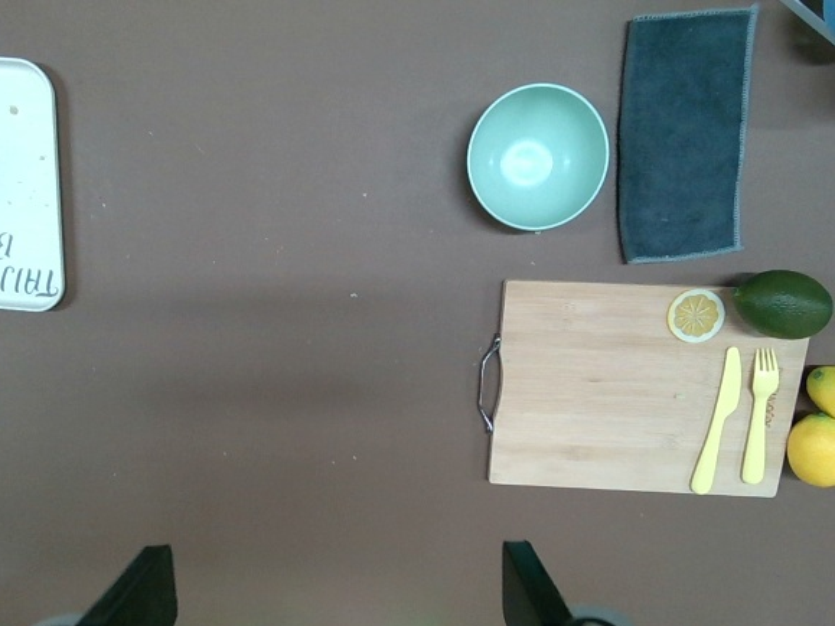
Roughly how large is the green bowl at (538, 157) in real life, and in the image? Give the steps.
Real span ~ 13.4 cm
Edges: (489, 107), (587, 205)
Span in pixels = sqrt((587 - 489)**2 + (205 - 107)**2) = 139 px
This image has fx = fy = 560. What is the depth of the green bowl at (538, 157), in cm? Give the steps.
Distance = focal length * real span / span in pixels = 560 * 13.4 / 139 = 54.0 cm
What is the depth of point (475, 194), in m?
0.589
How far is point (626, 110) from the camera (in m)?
0.559
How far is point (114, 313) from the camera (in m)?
0.637
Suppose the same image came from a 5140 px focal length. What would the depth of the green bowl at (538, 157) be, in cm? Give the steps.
Distance = focal length * real span / span in pixels = 5140 * 13.4 / 139 = 495.5 cm
